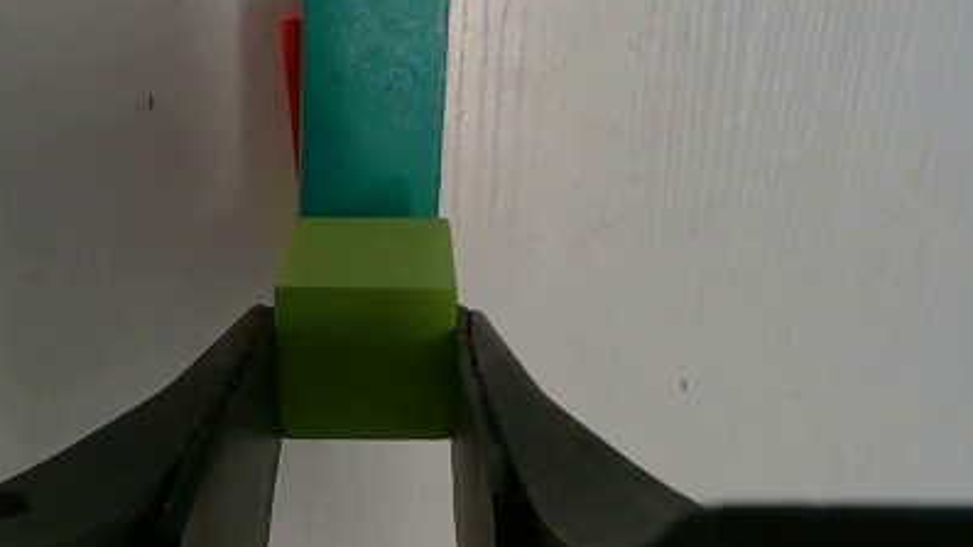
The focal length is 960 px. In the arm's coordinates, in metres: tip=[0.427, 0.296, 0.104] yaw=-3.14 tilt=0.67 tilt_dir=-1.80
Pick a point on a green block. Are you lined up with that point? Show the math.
Green block: at (368, 288)
Spot straight below the gripper: (369, 329)
Gap right in the picture ≈ -0.003 m
Gap up in the picture ≈ 0.011 m
Picture right, in the arm's axes = (cos(yaw), sin(yaw)) = (cos(-3.14), sin(-3.14)) = (-1.000, -0.002)
Picture up, in the arm's axes = (-sin(yaw), cos(yaw)) = (0.002, -1.000)
Move = gap right · picture right + gap up · picture up = -0.003 · (-1.000, -0.002) + 0.011 · (0.002, -1.000) = (0.003, -0.011) m
Goal = tip + move = (0.427, 0.296) + (0.003, -0.011) = (0.430, 0.285) m
Length of the move = √(0.003² + (-0.011)²) = 0.011 m
Lined up (within 0.02 m)? 0.011 < 0.02, so yes
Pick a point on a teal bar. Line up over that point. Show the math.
Teal bar: at (373, 30)
Spot straight below the gripper: (369, 329)
Gap right in the picture ≈ 0.004 m
Gap up in the picture ≈ 0.044 m
Picture right, in the arm's axes = (cos(yaw), sin(yaw)) = (cos(-3.14), sin(-3.14)) = (-1.000, -0.002)
Picture up, in the arm's axes = (-sin(yaw), cos(yaw)) = (0.002, -1.000)
Move = gap right · picture right + gap up · picture up = 0.004 · (-1.000, -0.002) + 0.044 · (0.002, -1.000) = (-0.004, -0.044) m
Goal = tip + move = (0.427, 0.296) + (-0.004, -0.044) = (0.423, 0.252) m
Length of the move = √((-0.004)² + (-0.044)²) = 0.044 m
Already lined up (within 0.02 m)? 0.044 ≥ 0.02, so no
